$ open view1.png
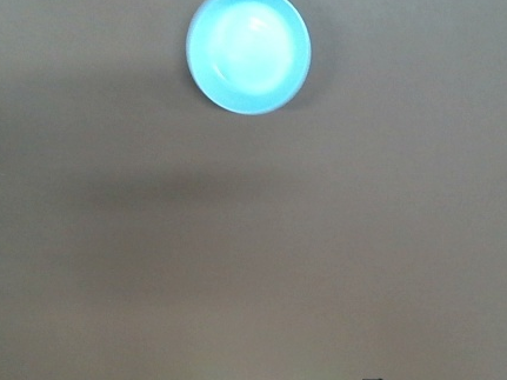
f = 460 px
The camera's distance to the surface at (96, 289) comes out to 62.2 cm.
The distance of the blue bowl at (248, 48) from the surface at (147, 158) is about 17.4 cm.
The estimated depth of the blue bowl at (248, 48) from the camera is 48.9 cm.
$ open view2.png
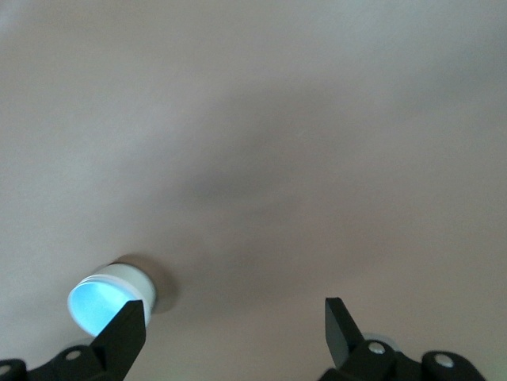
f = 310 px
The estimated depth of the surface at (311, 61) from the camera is 32.7 cm.
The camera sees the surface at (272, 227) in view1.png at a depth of 57.2 cm.
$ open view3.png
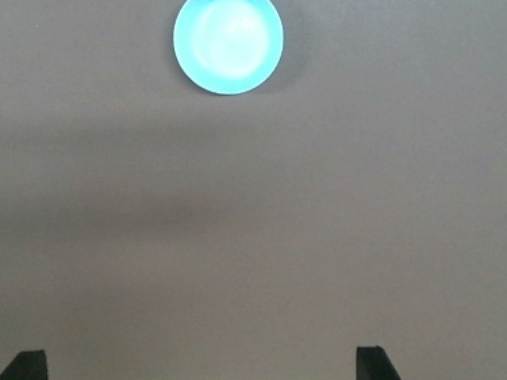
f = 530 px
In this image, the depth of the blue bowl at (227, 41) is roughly 59.4 cm.
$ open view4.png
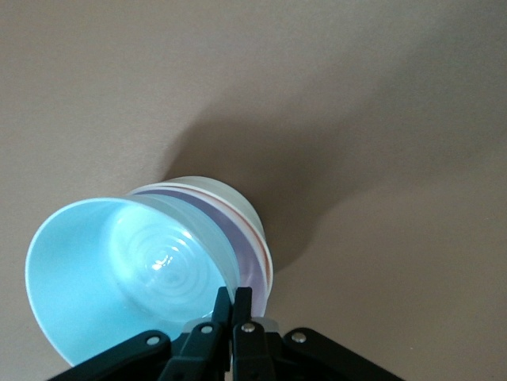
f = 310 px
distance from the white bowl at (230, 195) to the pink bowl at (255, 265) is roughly 4.9 cm
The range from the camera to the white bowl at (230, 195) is 20.8 cm.
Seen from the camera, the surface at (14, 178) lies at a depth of 24.4 cm.
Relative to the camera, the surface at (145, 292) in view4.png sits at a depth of 20.7 cm.
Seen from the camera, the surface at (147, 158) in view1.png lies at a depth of 54.8 cm.
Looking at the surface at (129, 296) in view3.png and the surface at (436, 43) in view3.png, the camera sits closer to the surface at (436, 43) in view3.png.
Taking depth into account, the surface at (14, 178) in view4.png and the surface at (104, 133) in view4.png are 9.2 cm apart.
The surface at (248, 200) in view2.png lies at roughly 41.1 cm from the camera.
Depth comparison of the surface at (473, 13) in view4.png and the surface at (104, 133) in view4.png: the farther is the surface at (104, 133) in view4.png.
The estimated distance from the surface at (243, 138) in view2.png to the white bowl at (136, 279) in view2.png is 27.4 cm.
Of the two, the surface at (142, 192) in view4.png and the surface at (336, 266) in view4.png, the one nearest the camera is the surface at (142, 192) in view4.png.
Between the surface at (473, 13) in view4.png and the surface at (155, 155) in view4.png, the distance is 21.4 cm.
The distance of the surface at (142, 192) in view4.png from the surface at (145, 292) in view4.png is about 6.8 cm.
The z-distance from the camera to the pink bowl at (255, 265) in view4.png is 19.5 cm.
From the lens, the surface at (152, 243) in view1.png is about 59.0 cm away.
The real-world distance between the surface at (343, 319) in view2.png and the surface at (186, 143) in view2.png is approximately 31.8 cm.
